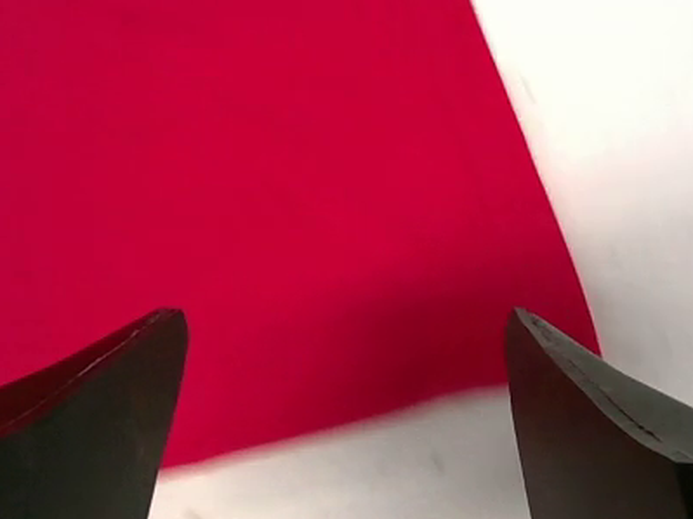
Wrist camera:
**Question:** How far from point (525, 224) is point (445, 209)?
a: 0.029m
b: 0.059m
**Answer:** a

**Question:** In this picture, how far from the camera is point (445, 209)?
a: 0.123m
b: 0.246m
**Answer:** b

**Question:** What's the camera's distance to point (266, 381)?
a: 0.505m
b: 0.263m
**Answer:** b

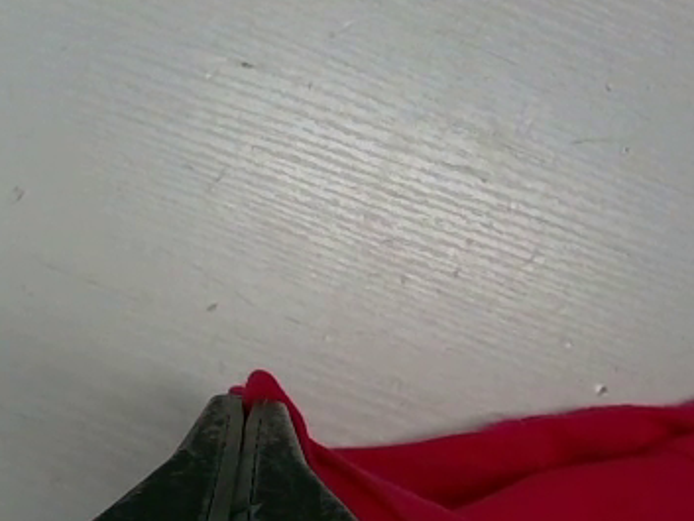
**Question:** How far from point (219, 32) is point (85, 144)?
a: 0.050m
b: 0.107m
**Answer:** a

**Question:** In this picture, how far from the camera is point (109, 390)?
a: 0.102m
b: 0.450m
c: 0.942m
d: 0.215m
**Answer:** d

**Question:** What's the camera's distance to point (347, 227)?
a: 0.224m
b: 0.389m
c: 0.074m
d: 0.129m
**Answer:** a

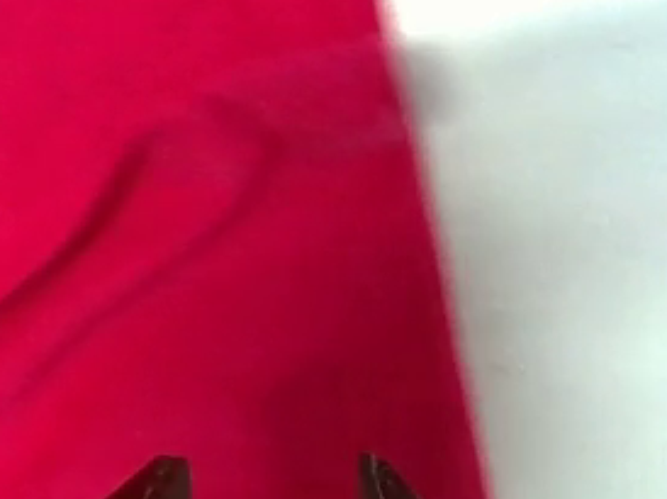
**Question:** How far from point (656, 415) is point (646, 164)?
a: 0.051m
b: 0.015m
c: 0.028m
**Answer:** a

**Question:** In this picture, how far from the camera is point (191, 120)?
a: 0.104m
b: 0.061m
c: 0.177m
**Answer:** c

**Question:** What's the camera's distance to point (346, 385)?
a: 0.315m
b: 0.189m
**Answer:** b

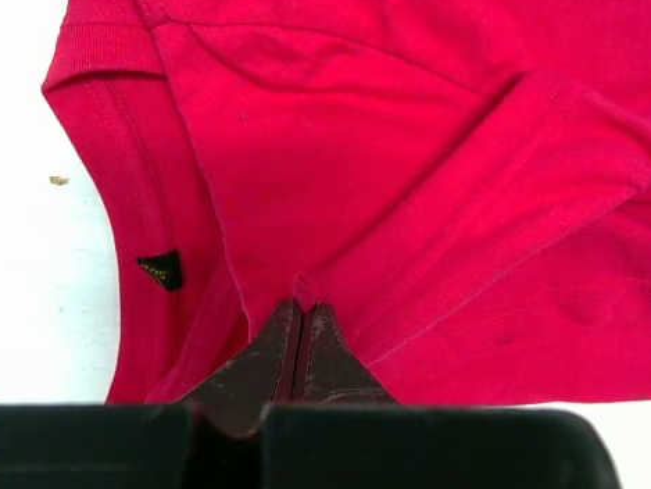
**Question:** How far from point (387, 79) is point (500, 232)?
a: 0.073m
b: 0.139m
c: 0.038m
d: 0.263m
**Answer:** a

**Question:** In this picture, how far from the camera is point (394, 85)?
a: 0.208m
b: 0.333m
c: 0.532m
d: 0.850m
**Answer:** a

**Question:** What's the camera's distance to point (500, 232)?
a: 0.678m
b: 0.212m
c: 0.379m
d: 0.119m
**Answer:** b

